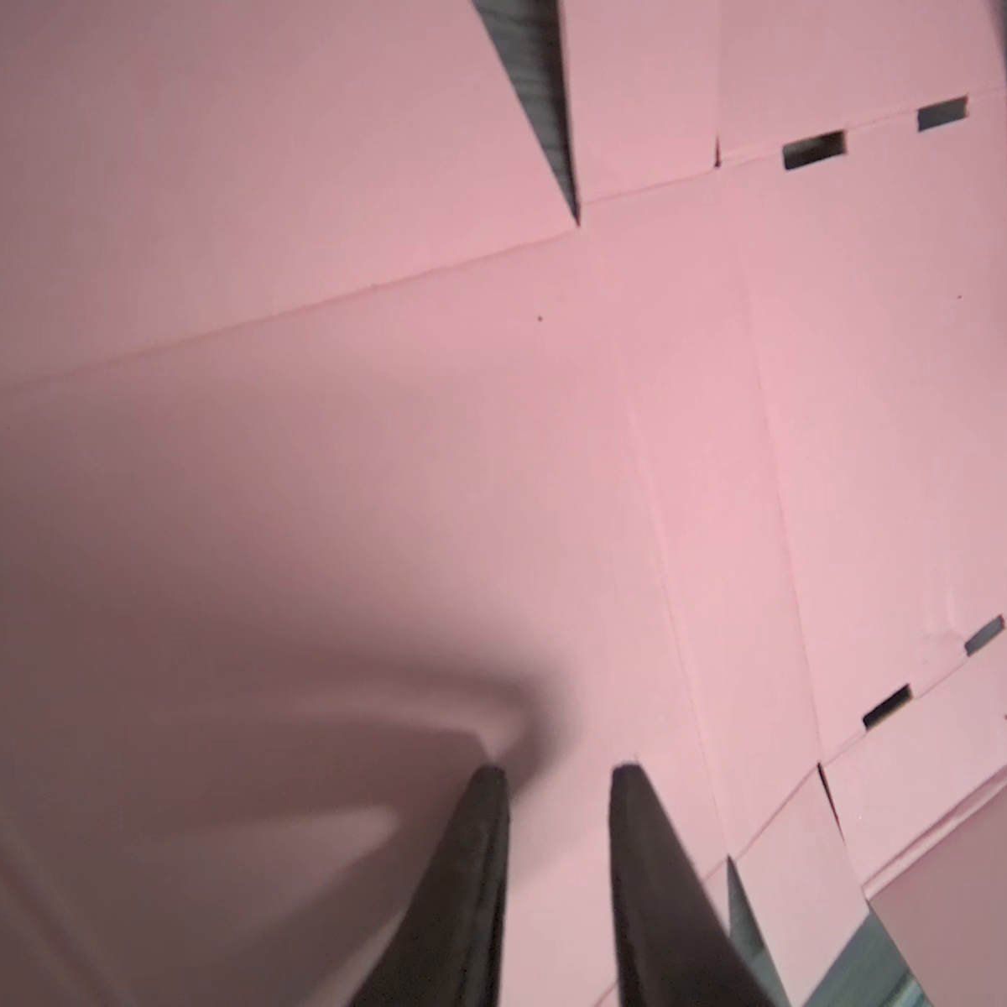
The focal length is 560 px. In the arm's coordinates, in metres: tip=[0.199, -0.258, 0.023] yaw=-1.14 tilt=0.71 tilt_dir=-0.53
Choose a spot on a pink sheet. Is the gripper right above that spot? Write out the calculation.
Pink sheet: at (27, 190)
Spot straight below the gripper: (519, 774)
Offset right in the image ≈ -0.062 m
Offset up in the image ≈ 0.083 m
Image right, in the arm's axes = (cos(yaw), sin(yaw)) = (cos(-1.14), sin(-1.14)) = (0.418, -0.909)
Image up, in the arm's axes = (-sin(yaw), cos(yaw)) = (0.909, 0.418)
Move = offset right × image right + offset up × image up = -0.062 × (0.418, -0.909) + 0.083 × (0.909, 0.418) = (0.050, 0.091) m
Goal = tip + move = (0.199, -0.258) + (0.050, 0.091) = (0.249, -0.167) m
Length of the move = √(0.050² + 0.091²) = 0.104 m
Lined up (within 0.02 m)? 0.104 ≥ 0.02, so no
